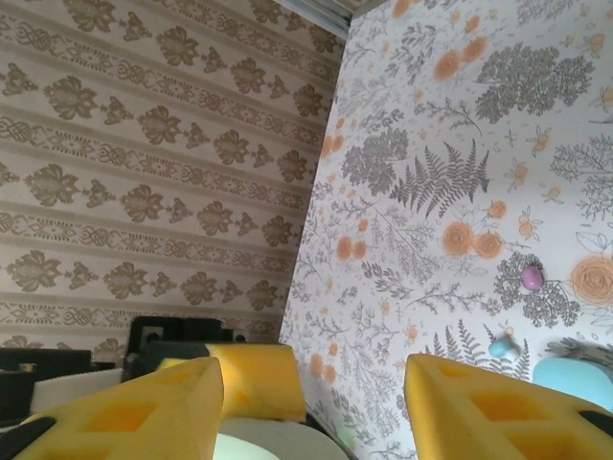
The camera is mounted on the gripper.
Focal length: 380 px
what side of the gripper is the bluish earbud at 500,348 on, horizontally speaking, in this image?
right
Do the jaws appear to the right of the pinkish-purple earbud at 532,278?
Nope
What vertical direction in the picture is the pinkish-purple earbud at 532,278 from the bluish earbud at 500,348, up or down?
up
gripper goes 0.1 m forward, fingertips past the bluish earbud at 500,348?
Nope
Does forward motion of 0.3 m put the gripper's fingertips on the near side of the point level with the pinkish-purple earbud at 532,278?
Nope
